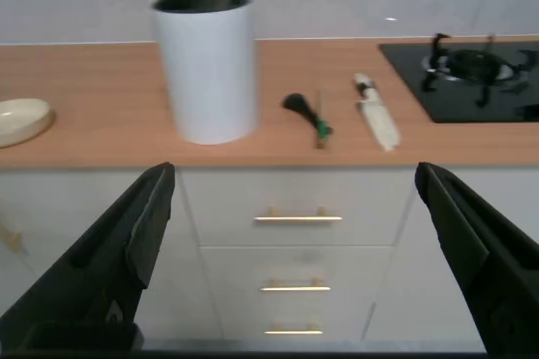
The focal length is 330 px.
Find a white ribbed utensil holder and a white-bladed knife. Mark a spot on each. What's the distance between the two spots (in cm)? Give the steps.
White ribbed utensil holder: at (208, 68), depth ≈ 43.3 cm
White-bladed knife: at (376, 111), depth ≈ 56.1 cm
Offset across the image ≈ 26.6 cm
Depth offset = 56.1 - 43.3 = 12.8 cm
Distance = √(offset across the image² + depth offset²) = √(26.6² + 12.8²) = 29.5 cm
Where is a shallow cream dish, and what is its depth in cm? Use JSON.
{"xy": [4, 122], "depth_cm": 57.5}
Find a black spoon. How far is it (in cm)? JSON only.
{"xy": [303, 111], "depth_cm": 56.6}
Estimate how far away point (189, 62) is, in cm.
42.7
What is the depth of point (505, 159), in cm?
49.4
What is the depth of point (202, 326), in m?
0.887
